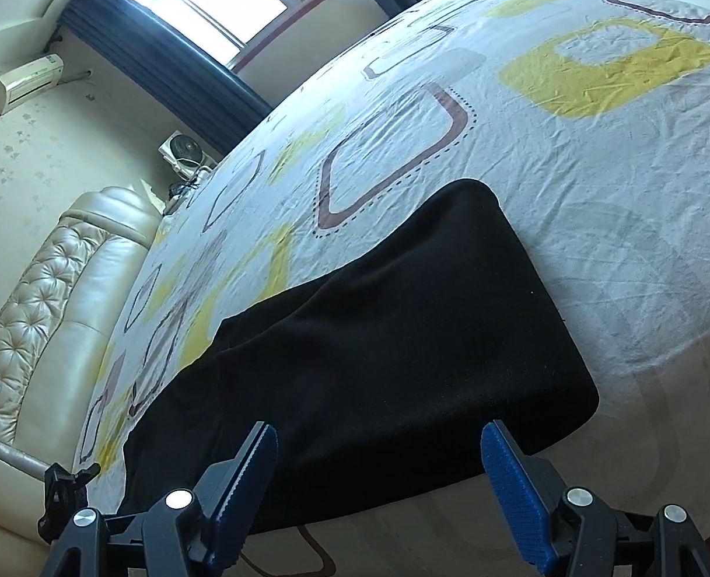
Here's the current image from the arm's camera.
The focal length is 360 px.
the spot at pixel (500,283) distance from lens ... 157 mm.
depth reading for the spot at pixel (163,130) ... 2602 mm.
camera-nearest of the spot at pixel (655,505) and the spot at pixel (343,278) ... The spot at pixel (655,505).
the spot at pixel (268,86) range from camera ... 2666 mm.
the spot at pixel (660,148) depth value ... 164 mm.
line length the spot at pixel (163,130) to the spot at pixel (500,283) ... 3323 mm.
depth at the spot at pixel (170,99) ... 2413 mm.
